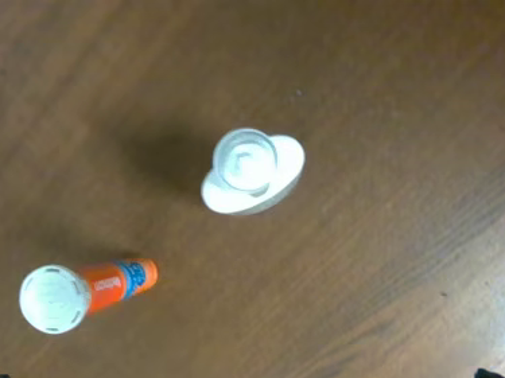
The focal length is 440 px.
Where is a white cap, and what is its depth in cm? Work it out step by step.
Location: (53, 293)
Edge pixels: (20, 299), (89, 299)
Span in pixels = 89 − 20 = 69 px
Actual span ≈ 3.5 cm
Depth = focal length × actual span / span in pixels = 440 × 3.5 / 69 = 22.3 cm
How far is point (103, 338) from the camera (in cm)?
35.9
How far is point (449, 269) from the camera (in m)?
0.320
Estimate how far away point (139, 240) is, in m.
0.352
